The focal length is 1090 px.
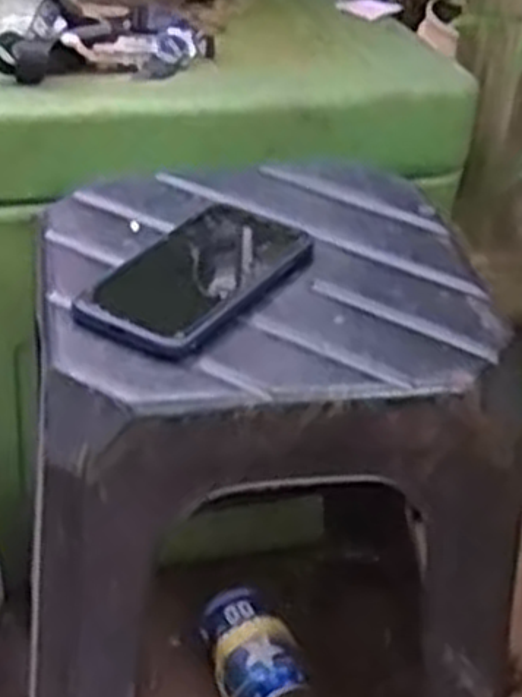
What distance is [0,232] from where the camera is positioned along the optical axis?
78.7cm

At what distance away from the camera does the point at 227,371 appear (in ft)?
1.89

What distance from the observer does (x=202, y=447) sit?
558 mm

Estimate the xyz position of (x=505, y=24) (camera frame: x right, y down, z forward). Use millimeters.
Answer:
(227, -303, 1032)

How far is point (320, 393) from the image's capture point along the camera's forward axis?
1.837 ft

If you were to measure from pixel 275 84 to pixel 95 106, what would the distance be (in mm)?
149

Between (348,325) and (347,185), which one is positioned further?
(347,185)

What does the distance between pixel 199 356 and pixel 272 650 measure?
413 millimetres

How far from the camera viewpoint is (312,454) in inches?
22.45

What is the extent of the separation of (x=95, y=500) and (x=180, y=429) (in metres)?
0.06

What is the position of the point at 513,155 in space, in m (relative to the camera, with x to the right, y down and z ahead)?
(0.242, -0.185, 1.065)

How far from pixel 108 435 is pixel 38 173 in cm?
30.4

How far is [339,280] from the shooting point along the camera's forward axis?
656mm

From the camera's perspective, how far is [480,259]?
114.0 centimetres

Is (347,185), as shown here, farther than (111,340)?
Yes

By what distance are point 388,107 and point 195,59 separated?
15.8cm

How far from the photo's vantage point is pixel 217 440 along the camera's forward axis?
1.819ft

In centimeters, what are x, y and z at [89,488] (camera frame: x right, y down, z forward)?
(-8.8, 7.2, 55.6)

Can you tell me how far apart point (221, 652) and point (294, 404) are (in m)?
0.44

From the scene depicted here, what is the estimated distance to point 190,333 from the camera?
58.8cm
